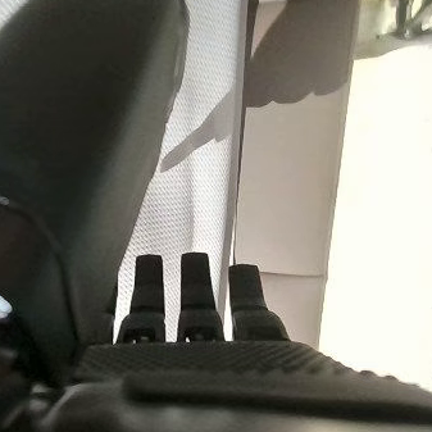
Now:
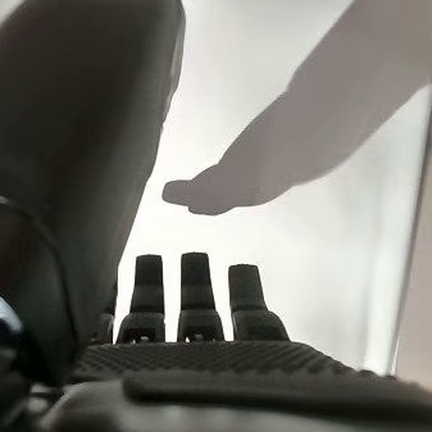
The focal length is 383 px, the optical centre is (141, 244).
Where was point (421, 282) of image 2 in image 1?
[264, 169]
